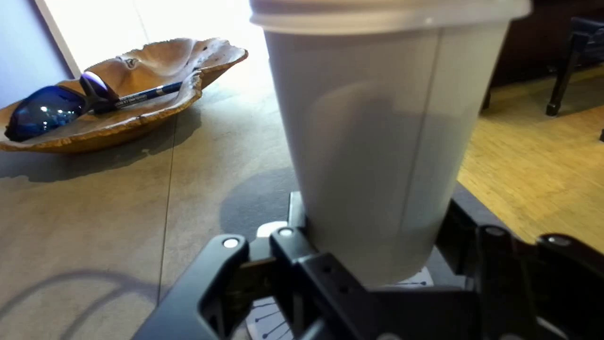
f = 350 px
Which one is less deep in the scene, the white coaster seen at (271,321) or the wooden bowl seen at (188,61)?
white coaster
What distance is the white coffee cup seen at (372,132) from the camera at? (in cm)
9
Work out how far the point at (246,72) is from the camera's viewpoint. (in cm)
53
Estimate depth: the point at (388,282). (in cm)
14
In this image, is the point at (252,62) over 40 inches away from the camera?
No
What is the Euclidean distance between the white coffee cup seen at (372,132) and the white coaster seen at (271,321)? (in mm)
129
